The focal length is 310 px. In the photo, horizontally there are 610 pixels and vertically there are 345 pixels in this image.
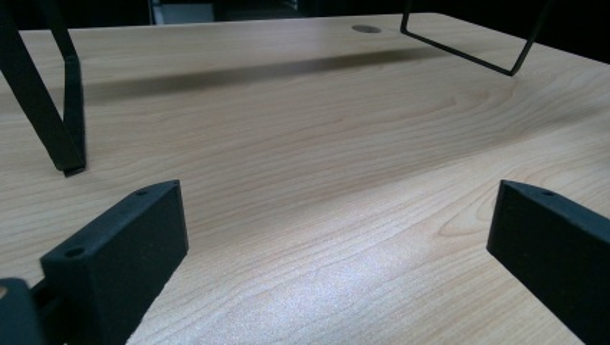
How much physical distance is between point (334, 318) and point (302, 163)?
85mm

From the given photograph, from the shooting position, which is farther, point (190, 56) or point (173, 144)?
point (190, 56)

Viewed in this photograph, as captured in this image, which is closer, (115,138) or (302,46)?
(115,138)

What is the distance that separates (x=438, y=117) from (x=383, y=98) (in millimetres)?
44

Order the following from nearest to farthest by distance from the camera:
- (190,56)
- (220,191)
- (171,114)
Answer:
(220,191) → (171,114) → (190,56)

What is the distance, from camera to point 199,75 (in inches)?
9.96

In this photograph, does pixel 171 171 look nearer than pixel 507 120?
Yes

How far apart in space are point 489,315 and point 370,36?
1.256ft

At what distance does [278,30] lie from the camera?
0.397 m

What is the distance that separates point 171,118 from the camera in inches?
7.54

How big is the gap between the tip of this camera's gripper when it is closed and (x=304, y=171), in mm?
46

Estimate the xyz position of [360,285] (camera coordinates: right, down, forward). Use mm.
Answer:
(19, 39, 107)

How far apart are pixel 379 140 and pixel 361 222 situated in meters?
0.074

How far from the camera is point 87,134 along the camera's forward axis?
0.171 m

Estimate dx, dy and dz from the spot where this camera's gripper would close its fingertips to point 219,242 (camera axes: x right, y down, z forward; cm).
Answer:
(-4.2, 1.9, 0.4)

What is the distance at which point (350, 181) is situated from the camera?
15.3cm

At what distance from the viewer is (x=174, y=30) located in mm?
362

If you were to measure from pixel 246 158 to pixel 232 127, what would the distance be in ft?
0.116

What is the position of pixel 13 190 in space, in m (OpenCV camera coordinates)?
(-0.123, 0.007, 0.131)

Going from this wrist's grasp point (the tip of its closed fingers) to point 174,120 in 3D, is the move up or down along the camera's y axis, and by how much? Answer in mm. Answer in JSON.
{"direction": "up", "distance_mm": 40}

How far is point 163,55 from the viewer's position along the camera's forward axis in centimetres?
28.8

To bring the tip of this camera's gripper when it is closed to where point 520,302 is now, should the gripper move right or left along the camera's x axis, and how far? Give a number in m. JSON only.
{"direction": "right", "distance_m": 0.064}

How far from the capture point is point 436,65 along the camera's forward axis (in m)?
0.325

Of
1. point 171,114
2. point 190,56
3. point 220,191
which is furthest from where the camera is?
point 190,56

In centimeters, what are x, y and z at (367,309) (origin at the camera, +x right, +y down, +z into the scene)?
(2.0, 4.4, 10.0)

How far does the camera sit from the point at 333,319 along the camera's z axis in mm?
97
